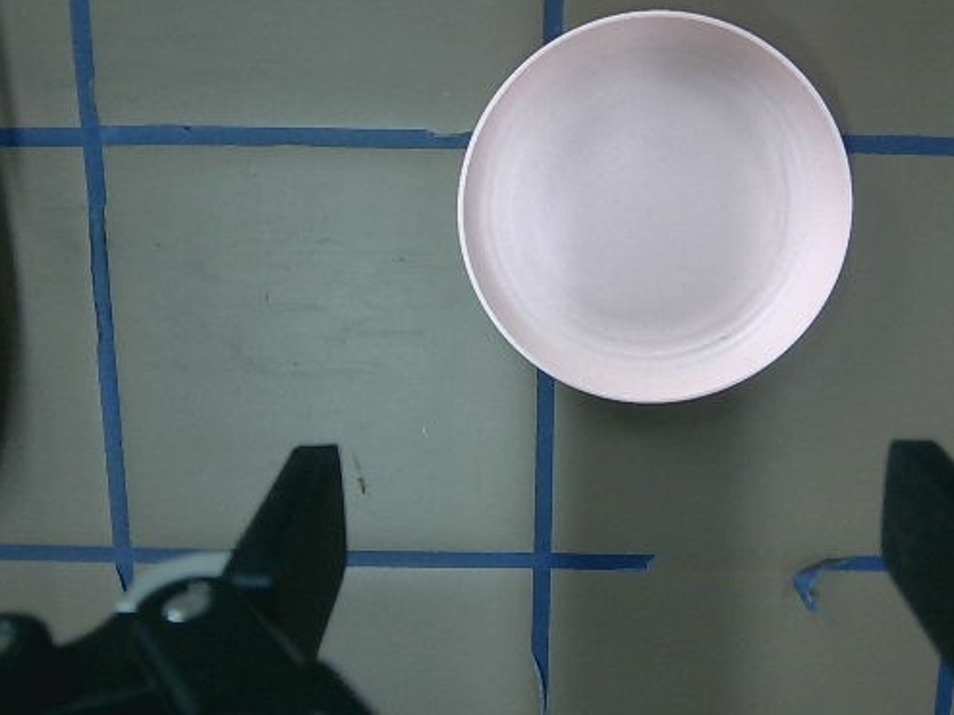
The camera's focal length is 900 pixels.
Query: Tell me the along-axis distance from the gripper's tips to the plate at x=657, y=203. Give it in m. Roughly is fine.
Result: Approx. 0.32 m
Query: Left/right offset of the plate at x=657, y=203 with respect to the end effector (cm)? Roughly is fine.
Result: Right by 4 cm
